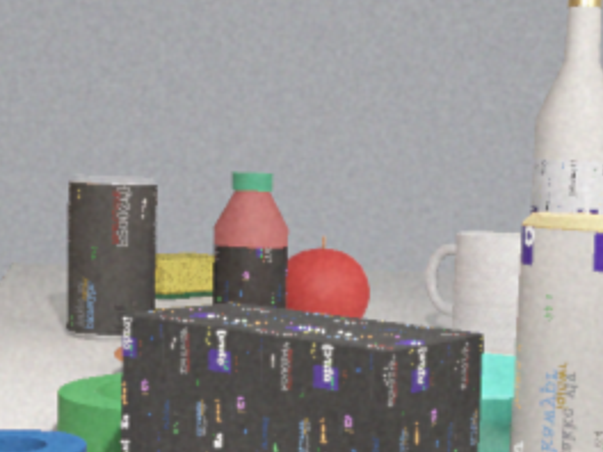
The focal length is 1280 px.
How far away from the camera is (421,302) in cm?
131.0

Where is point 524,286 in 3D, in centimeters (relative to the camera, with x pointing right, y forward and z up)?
(9.1, 51.7, -2.5)

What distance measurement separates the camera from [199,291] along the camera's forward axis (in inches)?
50.62

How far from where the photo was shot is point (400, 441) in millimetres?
458

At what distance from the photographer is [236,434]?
492mm

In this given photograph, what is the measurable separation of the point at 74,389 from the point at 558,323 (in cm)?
25.4

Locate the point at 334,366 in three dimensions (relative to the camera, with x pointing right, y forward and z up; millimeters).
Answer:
(12, 463, -51)

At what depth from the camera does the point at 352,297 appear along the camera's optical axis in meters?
1.00

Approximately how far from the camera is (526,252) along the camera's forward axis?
0.52 m

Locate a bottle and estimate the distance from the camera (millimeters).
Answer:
[250,245], 915 millimeters

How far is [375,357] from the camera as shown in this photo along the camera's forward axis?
45.2 cm

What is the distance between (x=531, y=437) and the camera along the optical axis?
0.51 metres
